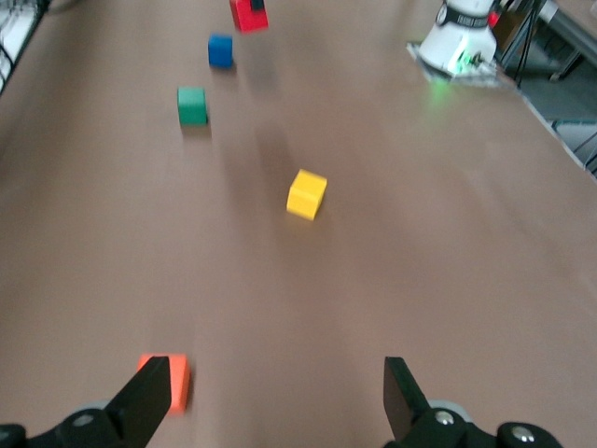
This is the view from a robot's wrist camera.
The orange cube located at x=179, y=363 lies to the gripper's left.
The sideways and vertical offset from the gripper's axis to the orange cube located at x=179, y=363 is 0.126 m left and 0.110 m down.
